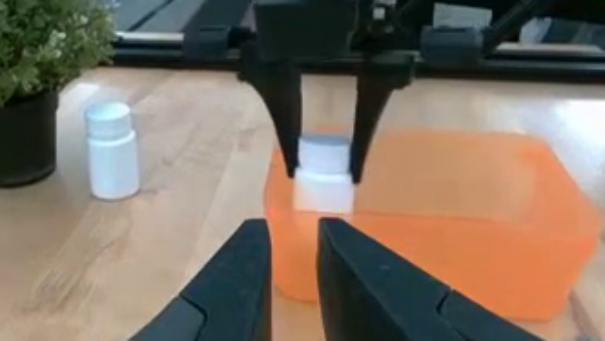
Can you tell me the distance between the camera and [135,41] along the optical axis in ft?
2.567

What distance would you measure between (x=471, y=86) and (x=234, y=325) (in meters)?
0.672

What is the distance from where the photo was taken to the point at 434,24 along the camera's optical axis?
109.5 cm

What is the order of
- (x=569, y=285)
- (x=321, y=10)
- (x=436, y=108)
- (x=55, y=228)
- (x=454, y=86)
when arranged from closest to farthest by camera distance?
(x=321, y=10)
(x=569, y=285)
(x=55, y=228)
(x=436, y=108)
(x=454, y=86)

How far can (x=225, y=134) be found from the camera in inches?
22.39

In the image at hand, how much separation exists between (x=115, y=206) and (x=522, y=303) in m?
0.284

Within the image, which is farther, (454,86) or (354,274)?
(454,86)

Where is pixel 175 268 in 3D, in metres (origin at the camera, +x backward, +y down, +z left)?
(-0.379, 0.063, 0.082)

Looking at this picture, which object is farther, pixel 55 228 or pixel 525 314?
pixel 55 228

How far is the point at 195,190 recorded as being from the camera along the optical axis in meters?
0.469

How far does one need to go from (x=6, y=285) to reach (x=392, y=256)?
0.335 meters

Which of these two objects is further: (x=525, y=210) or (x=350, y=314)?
(x=525, y=210)

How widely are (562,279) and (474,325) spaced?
0.300m

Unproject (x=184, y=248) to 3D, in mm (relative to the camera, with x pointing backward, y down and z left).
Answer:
(-400, 53, 81)

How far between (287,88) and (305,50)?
0.063 meters

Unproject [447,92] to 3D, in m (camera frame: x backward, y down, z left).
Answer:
(-0.685, -0.089, -0.161)

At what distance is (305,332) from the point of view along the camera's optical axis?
34.0 cm

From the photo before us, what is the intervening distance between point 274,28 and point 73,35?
19.5cm

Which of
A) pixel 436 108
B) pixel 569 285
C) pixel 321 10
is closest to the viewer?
pixel 321 10

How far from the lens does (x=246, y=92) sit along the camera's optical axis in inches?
26.47

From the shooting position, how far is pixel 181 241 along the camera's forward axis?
0.406 meters

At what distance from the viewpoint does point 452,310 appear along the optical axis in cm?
7.3

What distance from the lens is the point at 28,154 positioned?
0.454 metres
